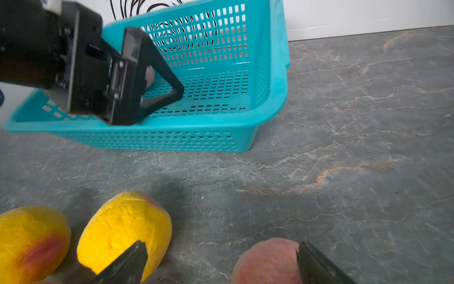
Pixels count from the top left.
sideways alignment to the basket seen at (221, 137): 0.7 cm left.
up-down alignment to the basket seen at (221, 137), tool frame: 1.0 cm up.
camera-to-basket seen at (221, 137) distance: 18.3 cm.
